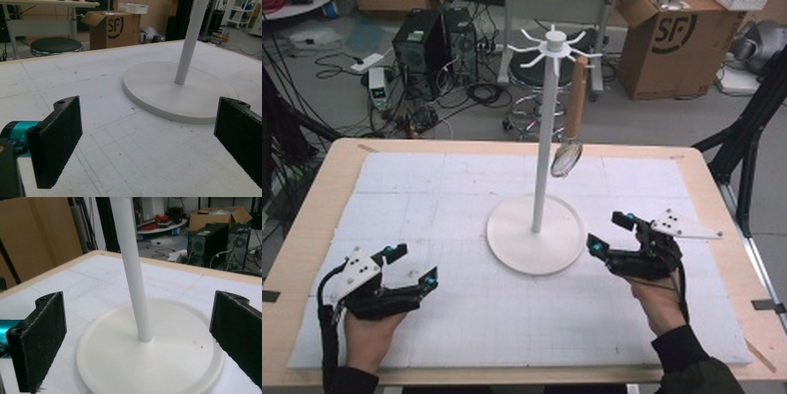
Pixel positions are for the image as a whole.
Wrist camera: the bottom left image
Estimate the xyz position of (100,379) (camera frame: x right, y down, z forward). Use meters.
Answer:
(-0.037, 0.104, 0.235)

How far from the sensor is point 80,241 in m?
2.288

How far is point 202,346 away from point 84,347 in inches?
6.55

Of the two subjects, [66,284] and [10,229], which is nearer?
[66,284]

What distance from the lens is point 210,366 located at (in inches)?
9.04

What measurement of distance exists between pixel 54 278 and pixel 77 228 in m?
1.886

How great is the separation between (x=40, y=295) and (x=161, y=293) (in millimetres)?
311

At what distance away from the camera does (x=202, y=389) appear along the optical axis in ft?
0.680

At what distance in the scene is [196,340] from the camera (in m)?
0.266

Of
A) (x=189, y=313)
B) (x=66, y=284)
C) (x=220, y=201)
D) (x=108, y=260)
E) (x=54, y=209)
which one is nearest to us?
(x=189, y=313)

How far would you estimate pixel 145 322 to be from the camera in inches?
10.12

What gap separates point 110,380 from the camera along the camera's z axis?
232mm

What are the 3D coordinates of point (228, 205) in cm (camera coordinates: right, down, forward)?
(141.9, -131.1, 287.1)

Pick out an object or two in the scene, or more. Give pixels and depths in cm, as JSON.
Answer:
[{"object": "pole", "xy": [132, 264], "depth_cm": 21.4}]

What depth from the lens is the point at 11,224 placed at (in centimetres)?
161.7

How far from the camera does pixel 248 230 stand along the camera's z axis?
1540 millimetres

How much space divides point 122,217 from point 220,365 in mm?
197

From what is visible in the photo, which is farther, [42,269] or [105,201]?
[42,269]
